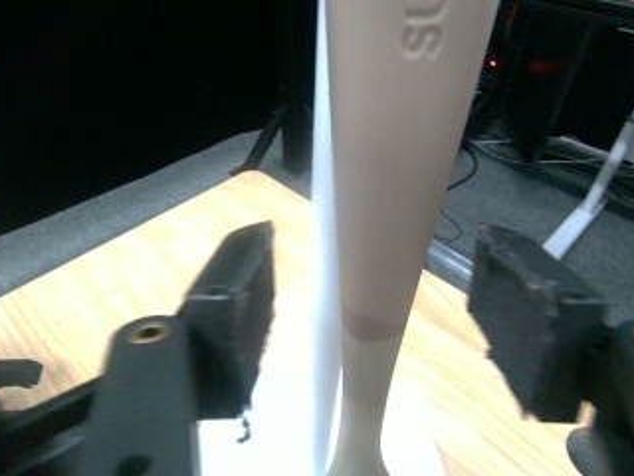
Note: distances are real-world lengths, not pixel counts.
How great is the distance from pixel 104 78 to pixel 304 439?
1225 millimetres

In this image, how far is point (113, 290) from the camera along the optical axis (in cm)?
49.3

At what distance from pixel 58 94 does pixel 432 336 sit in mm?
1194

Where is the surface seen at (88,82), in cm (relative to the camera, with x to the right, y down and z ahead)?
(-63.5, -43.3, 121.0)

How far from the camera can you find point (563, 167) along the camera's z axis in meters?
1.79

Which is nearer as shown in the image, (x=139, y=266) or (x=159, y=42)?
(x=139, y=266)

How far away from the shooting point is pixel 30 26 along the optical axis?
3.477 feet

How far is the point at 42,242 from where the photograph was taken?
4.353ft

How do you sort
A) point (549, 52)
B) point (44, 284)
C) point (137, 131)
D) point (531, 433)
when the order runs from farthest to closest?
1. point (549, 52)
2. point (137, 131)
3. point (44, 284)
4. point (531, 433)

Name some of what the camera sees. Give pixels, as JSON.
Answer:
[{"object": "spatula", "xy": [407, 149]}]

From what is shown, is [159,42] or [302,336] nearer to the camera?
[302,336]

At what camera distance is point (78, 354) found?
0.43m

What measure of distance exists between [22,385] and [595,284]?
1.46m

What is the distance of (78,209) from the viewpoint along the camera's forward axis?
1438 millimetres

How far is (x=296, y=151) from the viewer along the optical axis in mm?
1611

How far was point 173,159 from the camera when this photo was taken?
4.990 ft

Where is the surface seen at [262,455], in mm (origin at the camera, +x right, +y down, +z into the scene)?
(-44, 177, 353)

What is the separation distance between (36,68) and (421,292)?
45.06 inches
